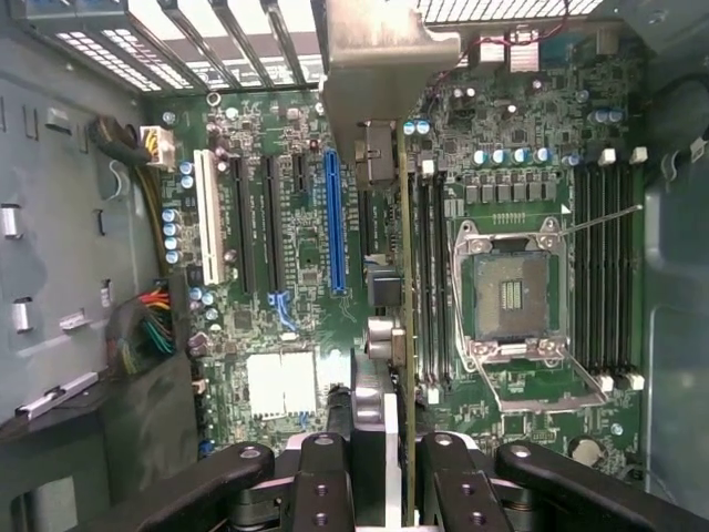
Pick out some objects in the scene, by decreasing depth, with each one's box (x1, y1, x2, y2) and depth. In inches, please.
black memory slot: [408, 174, 429, 379], 11.7 in
green motherboard: [160, 38, 644, 472], 11.6 in
black memory slot: [577, 167, 592, 368], 11.5 in
black memory slot: [604, 166, 619, 370], 11.5 in
black memory slot: [431, 175, 451, 379], 11.3 in
black memory slot: [261, 156, 285, 294], 11.3 in
black memory slot: [413, 183, 439, 375], 11.3 in
black memory slot: [573, 166, 588, 367], 11.2 in
blue cable: [268, 291, 297, 331], 11.2 in
black memory slot: [585, 165, 599, 371], 11.2 in
black memory slot: [596, 167, 614, 369], 11.1 in
blue expansion slot: [323, 150, 346, 293], 11.1 in
black memory slot: [618, 165, 634, 367], 11.1 in
black memory slot: [229, 157, 256, 294], 11.0 in
white expansion slot: [194, 150, 226, 286], 11.0 in
black memory slot: [292, 154, 308, 194], 11.0 in
colorful wire bundle: [138, 289, 173, 354], 10.3 in

